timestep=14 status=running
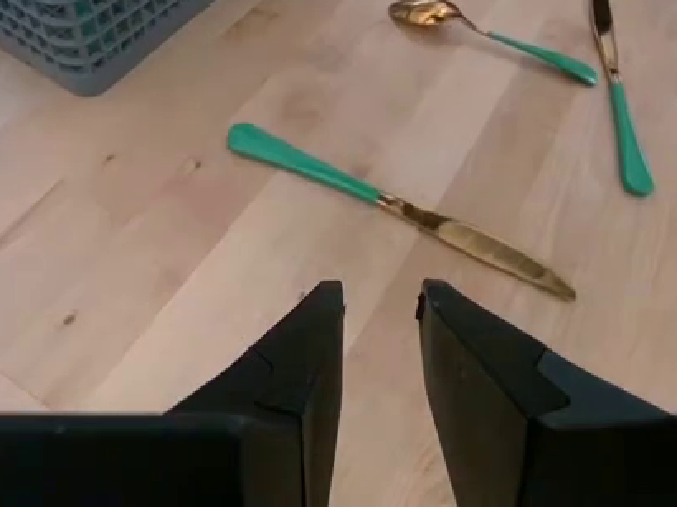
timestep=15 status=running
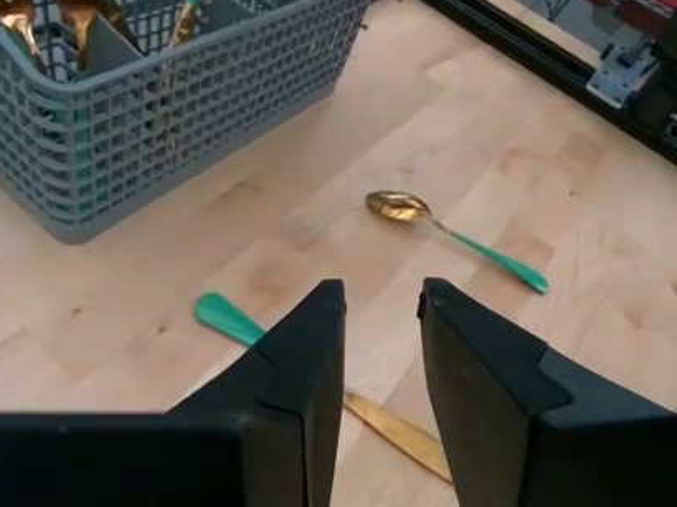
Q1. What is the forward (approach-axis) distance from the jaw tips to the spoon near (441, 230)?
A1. 325mm

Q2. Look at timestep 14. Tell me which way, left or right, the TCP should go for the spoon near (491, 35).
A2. right

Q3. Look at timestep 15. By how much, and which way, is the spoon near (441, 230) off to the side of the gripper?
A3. 76mm right

